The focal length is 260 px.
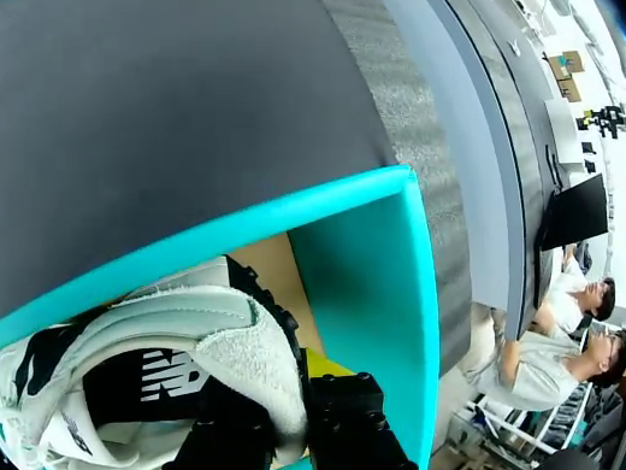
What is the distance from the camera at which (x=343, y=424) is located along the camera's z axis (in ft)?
0.208

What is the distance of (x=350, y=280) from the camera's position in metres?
0.136

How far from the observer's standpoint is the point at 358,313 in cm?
14.2

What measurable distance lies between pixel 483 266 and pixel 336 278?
0.675 meters

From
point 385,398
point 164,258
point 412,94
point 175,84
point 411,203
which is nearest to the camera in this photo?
point 164,258

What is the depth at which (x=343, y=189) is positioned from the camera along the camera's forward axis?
0.229ft

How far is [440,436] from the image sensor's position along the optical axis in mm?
1790

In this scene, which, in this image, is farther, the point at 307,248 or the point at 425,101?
the point at 425,101

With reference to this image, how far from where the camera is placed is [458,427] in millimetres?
1732

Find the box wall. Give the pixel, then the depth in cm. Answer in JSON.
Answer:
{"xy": [372, 258], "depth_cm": 11.1}

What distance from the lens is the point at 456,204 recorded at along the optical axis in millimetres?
312

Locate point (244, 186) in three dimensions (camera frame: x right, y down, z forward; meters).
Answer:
(-0.053, -0.039, 0.193)

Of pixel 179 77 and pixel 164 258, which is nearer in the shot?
pixel 164 258

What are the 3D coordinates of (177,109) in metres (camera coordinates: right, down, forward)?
(-0.106, -0.105, 0.167)

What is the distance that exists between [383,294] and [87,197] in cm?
21.8

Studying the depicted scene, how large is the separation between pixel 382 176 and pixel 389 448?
82mm

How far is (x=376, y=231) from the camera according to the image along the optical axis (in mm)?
102

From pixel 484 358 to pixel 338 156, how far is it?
111.7cm
